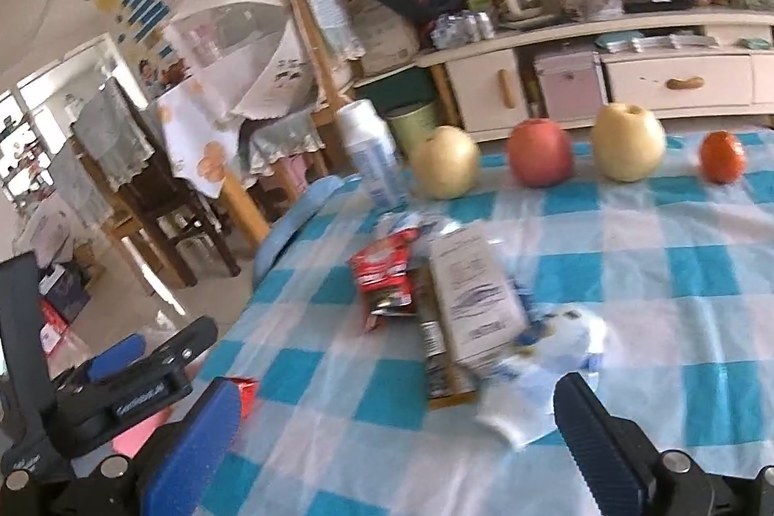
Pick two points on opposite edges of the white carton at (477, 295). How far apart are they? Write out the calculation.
True size ≈ 5.3 cm
Edges: (441, 309), (511, 284)
Apparent size = √((511 - 441)² + (309 - 284)²) = 74 px
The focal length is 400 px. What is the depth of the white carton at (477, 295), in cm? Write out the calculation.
Depth = focal length × true size / apparent size = 400 × 5.3 / 74 = 28.6 cm
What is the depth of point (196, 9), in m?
0.97
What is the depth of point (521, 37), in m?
1.11
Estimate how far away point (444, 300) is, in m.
0.30
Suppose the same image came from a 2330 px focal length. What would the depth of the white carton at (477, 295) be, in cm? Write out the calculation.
Depth = focal length × true size / apparent size = 2330 × 5.3 / 74 = 166.9 cm
